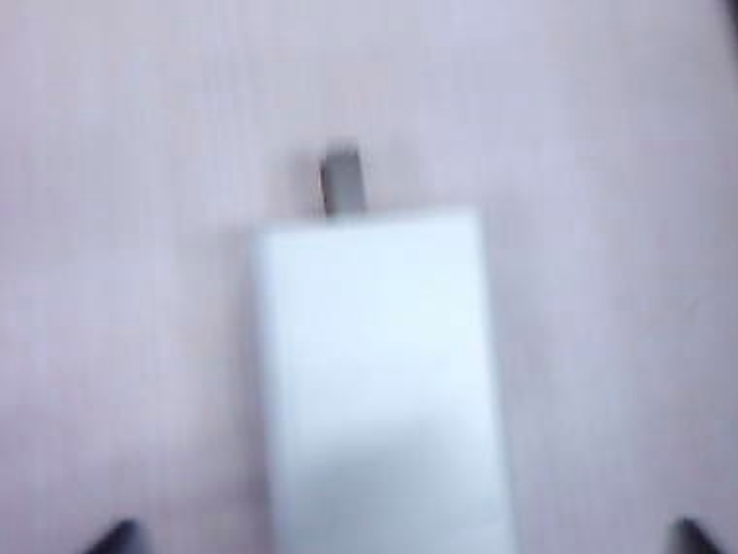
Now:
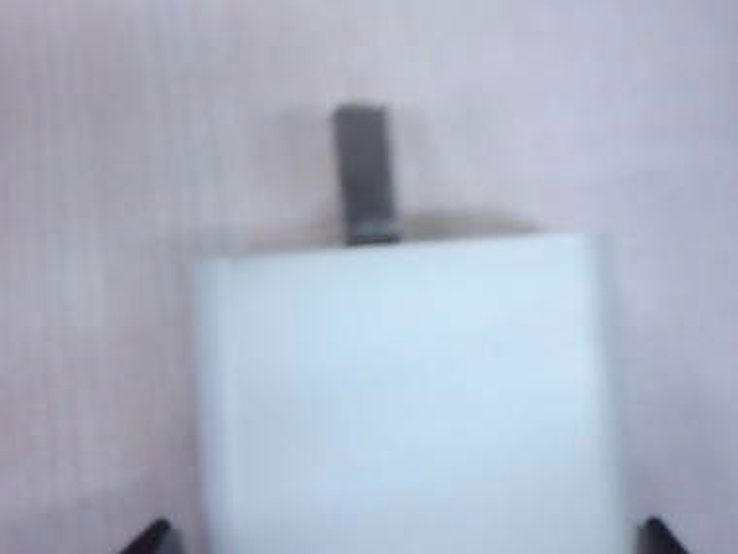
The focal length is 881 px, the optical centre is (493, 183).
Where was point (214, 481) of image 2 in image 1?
[288, 352]
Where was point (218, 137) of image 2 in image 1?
[246, 168]
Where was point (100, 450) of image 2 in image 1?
[177, 371]
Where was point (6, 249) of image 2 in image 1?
[111, 244]
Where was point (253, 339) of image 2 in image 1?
[307, 271]
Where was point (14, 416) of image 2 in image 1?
[120, 352]
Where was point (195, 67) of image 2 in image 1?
[229, 124]
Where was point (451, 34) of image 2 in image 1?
[392, 99]
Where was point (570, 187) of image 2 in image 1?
[471, 194]
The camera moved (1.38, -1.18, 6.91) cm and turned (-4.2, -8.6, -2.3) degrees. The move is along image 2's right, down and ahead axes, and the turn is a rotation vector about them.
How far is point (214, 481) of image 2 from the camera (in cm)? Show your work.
Match in image 1: (288, 352)
Lens distortion: small
With the camera's turn undone = (288, 352) rotated by (4.2, 8.6, 2.3) degrees = (420, 277)
Disparity in x = 420 - 214 = 206 px
Pixels from centre = 420 - 493 = -73 px
Depth = (focal length · move right - pixels from centre · move ahead) / disparity = (881 · 1.38 - (-73) · 6.91) / 206 = (1215.78 - (-504.43)) / 206 = 1720.21 / 206 = 8.4 cm
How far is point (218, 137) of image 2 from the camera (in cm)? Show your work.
Match in image 1: (246, 168)
Lens distortion: small
With the camera's turn undone = (246, 168) rotated by (4.2, 8.6, 2.3) degrees = (385, 97)
Disparity in x = 385 - 218 = 167 px
Pixels from centre = 385 - 493 = -108 px
Depth = (focal length · move right - pixels from centre · move ahead) / disparity = (881 · 1.38 - (-108) · 6.91) / 167 = (1215.78 - (-746.28)) / 167 = 1962.06 / 167 = 11.7 cm
